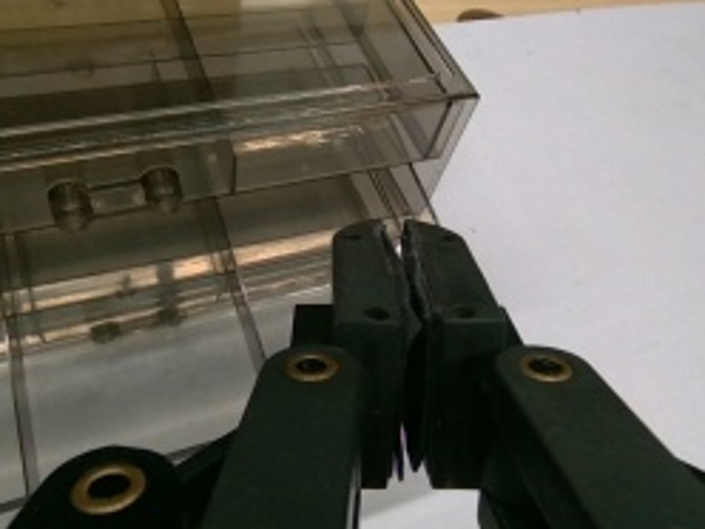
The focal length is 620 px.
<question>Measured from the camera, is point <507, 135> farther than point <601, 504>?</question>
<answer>yes</answer>
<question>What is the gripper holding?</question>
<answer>Nothing visible</answer>
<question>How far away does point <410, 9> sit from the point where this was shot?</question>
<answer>21.5 cm</answer>
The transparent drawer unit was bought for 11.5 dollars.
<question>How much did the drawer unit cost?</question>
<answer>The drawer unit cost 11.5 dollars.</answer>
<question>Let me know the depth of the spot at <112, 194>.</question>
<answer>17.2 cm</answer>
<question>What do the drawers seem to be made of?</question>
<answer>Clear plastic</answer>
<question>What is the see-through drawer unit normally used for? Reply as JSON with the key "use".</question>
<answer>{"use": "storing small items"}</answer>
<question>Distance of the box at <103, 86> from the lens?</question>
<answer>21.5 cm</answer>
